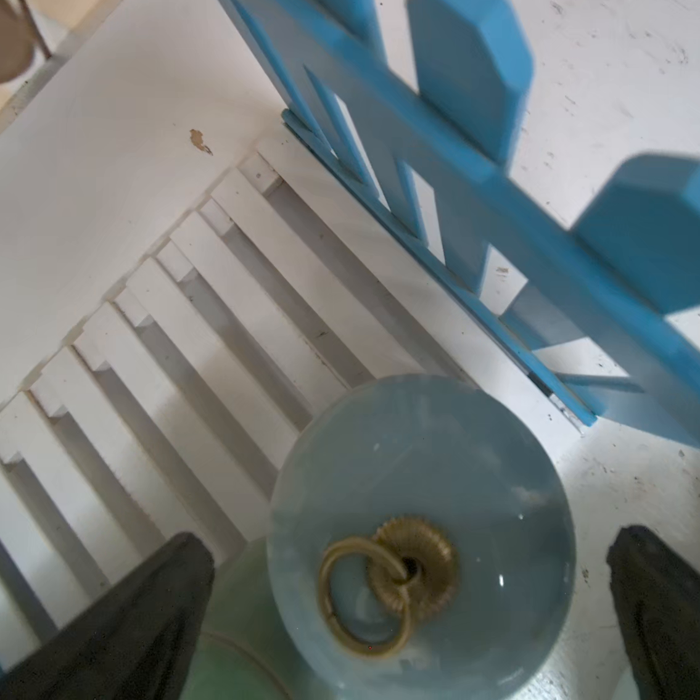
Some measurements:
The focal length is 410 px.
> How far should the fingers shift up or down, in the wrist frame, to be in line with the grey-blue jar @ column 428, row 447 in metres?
Up: 0.015 m.
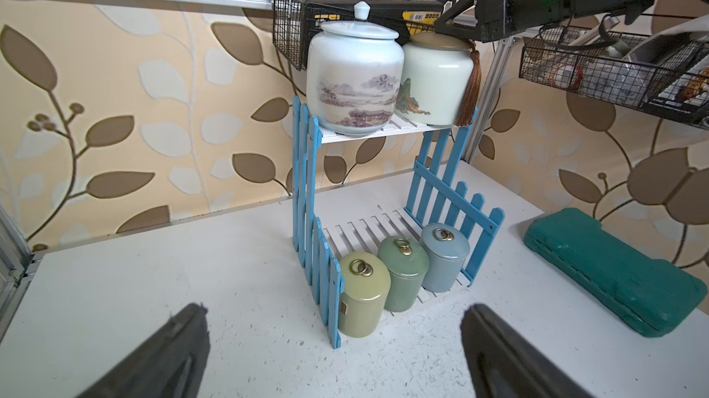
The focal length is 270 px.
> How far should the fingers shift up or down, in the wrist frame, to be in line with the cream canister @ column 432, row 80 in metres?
Up: 0.017 m.
